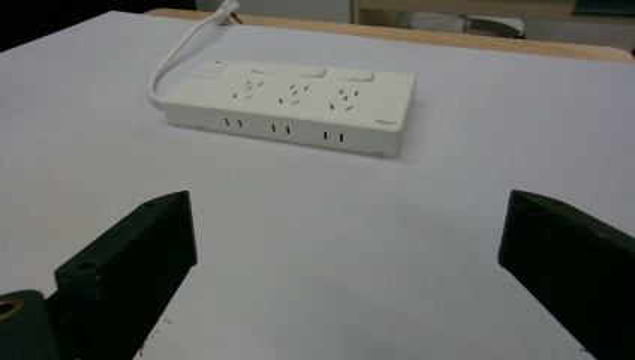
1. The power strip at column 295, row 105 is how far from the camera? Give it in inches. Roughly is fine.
I'd say 10 inches.
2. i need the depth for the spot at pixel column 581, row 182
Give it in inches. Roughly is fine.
Somewhere near 8 inches.
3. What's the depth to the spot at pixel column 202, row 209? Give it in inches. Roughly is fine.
Roughly 9 inches from the viewpoint.
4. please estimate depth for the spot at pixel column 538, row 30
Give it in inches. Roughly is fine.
It's roughly 70 inches from the lens.
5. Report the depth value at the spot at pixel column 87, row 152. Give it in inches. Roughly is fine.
11 inches, roughly.
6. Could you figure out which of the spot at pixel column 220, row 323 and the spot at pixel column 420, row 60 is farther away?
My answer is the spot at pixel column 420, row 60.
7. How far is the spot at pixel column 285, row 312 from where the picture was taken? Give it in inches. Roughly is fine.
Its depth is about 6 inches.
